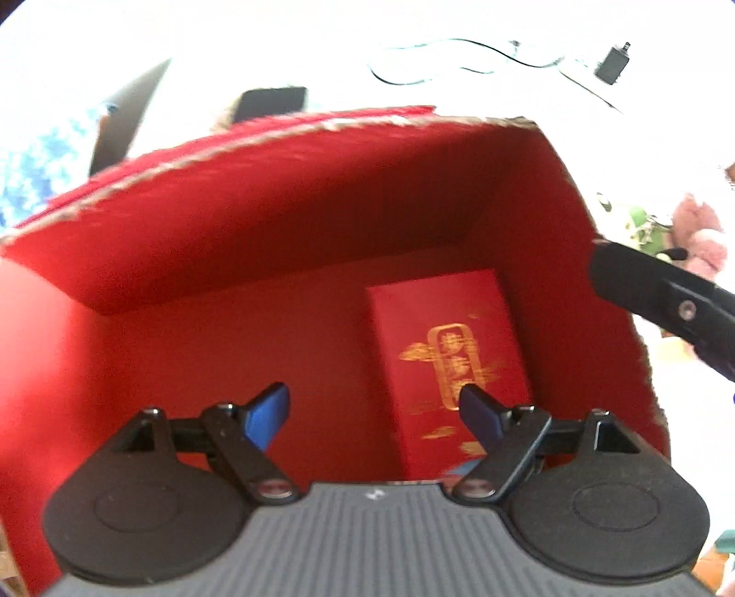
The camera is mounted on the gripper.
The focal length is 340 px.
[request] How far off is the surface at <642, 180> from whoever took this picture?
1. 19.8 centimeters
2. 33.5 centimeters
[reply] 2
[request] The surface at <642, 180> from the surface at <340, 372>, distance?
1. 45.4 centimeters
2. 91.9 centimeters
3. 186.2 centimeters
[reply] 1
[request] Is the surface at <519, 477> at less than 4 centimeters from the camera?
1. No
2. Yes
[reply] 1
